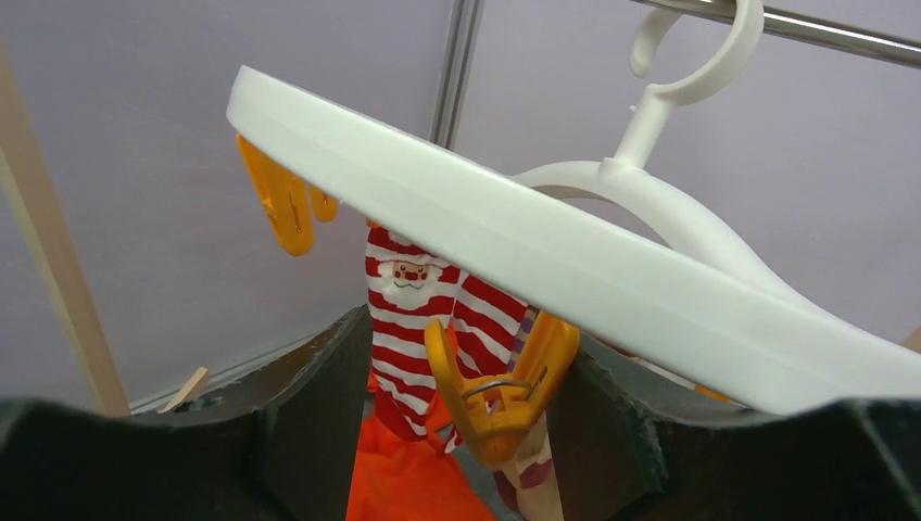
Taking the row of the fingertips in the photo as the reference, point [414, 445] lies below it.
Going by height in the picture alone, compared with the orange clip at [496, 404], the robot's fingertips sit higher.
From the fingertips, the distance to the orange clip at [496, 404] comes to 4 cm.
